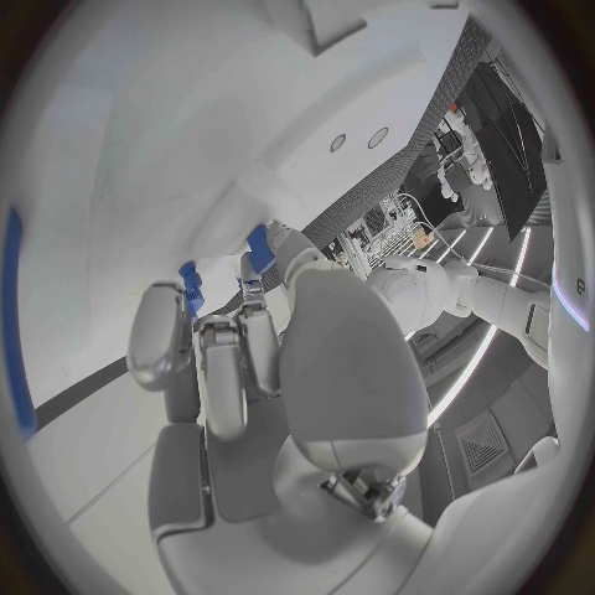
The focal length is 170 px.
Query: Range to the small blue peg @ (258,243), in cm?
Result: 13.2 cm
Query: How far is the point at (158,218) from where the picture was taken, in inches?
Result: 2.5 in
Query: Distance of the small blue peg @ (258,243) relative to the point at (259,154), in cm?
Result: 6.4 cm
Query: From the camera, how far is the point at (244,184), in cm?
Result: 8.7 cm
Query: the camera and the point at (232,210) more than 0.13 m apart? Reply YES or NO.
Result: NO
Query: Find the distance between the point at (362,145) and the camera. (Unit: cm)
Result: 11.2 cm
